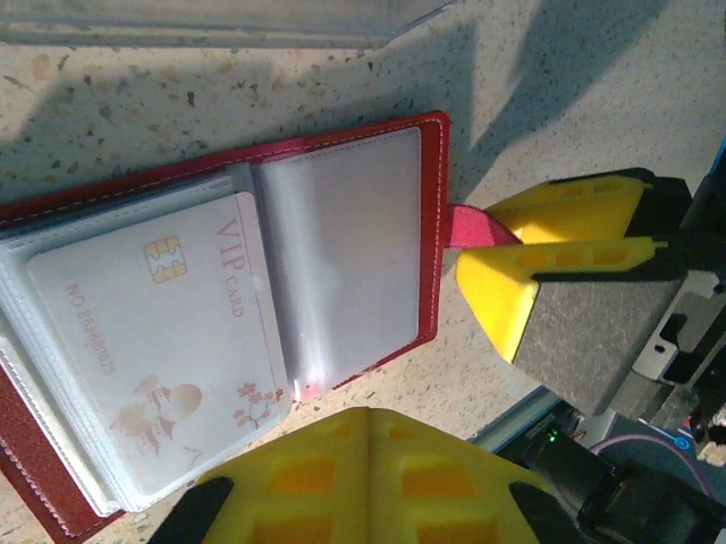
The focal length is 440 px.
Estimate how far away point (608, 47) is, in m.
0.235
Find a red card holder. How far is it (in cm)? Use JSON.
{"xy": [31, 465], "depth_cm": 11.3}
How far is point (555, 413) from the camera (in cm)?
43.2
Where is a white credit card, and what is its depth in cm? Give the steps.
Location: (162, 314)
Endpoints: (75, 383), (276, 322)
Size in the image = √((276 - 75)² + (383 - 322)²) = 210 px
True size ≈ 5.7 cm
Depth = focal length × true size / size in the image = 440 × 5.7 / 210 = 11.9 cm
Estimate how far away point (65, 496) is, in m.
0.123
